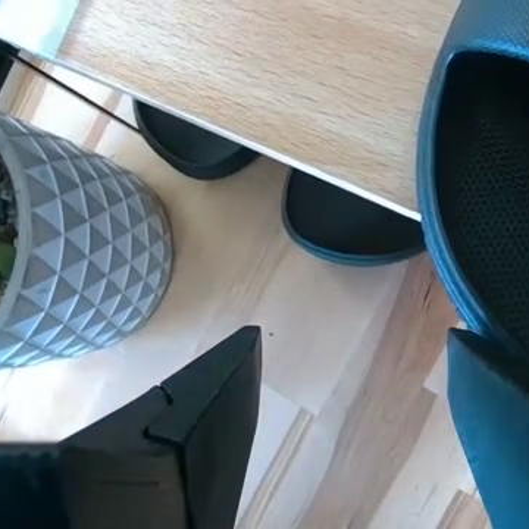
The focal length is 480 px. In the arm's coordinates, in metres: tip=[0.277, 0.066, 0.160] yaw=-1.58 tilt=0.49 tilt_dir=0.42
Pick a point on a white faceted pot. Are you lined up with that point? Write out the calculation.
White faceted pot: at (87, 284)
Spot straight below the gripper: (402, 327)
Gap right in the picture ≈ -0.142 m
Gap up in the picture ≈ 0.024 m
Picture right, in the arm's axes = (cos(yaw), sin(yaw)) = (cos(-1.58), sin(-1.58)) = (-0.009, -1.000)
Picture up, in the arm's axes = (-sin(yaw), cos(yaw)) = (1.000, -0.009)
Move = gap right × picture right + gap up × picture up = -0.142 × (-0.009, -1.000) + 0.024 × (1.000, -0.009) = (0.025, 0.142) m
New position = tip + move = (0.277, 0.066) + (0.025, 0.142) = (0.302, 0.208) m
Length of the move = √(0.025² + 0.142²) = 0.144 m
Lined up (within 0.02 m)? 0.144 ≥ 0.02, so no
